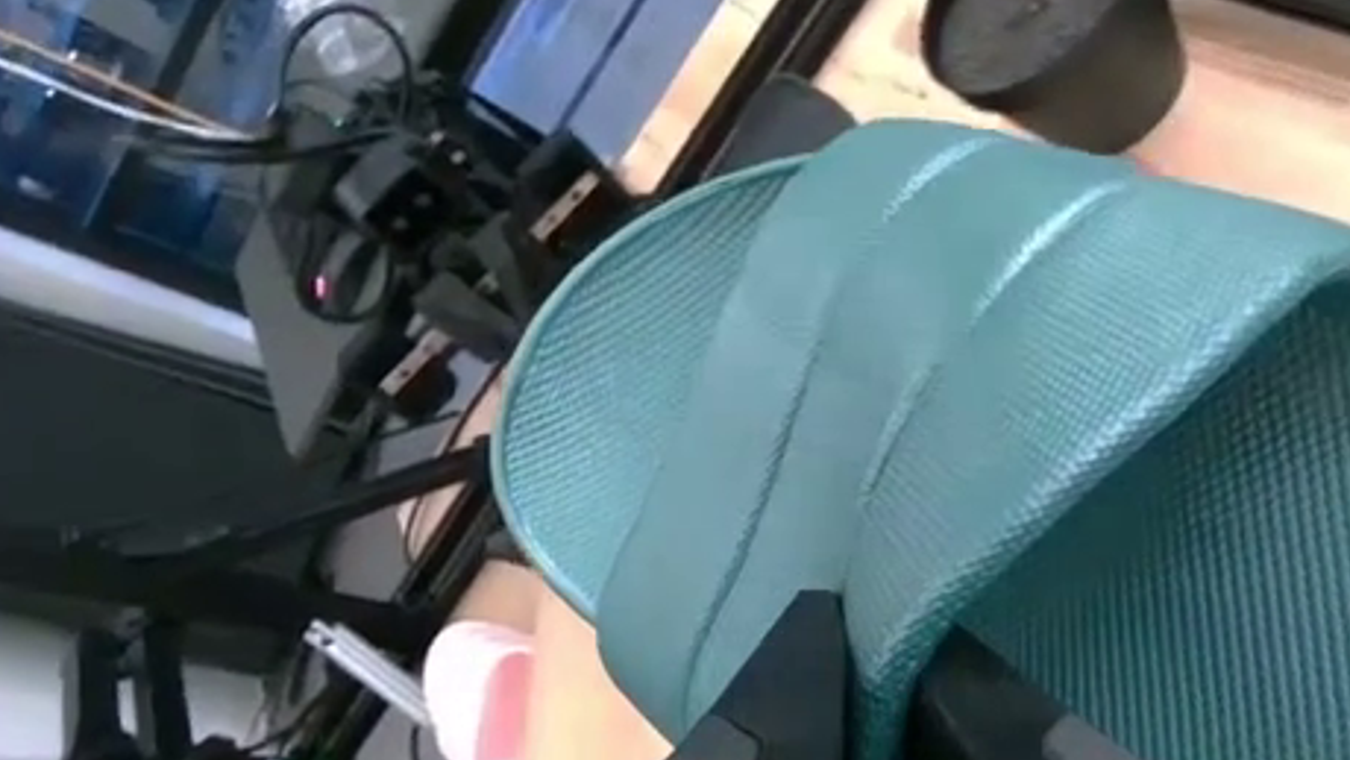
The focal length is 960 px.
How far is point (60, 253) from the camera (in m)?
2.946
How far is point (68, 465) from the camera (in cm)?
266.6
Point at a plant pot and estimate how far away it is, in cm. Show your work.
Location: (1069, 63)
Edge pixels: (922, 46), (1181, 46)
Size in pixels = 1181 − 922 = 259 px
Real size ≈ 12.9 cm
Distance from the camera = focal length × real size / size in pixels = 960 × 12.9 / 259 = 47.8 cm
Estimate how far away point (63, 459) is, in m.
2.665
